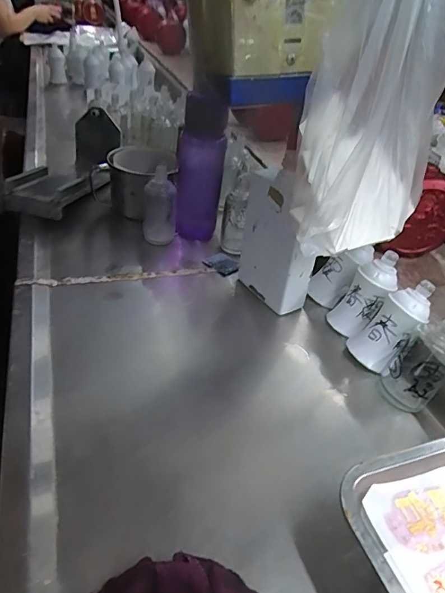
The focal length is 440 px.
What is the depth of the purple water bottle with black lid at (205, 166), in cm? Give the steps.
Edges: (210, 93), (189, 240)
Actual size ≈ 23.1 cm
Apparent size = √((210 - 189)² + (240 - 93)²) = 148 px
Distance from the camera = focal length × actual size / apparent size = 440 × 23.1 / 148 = 68.7 cm
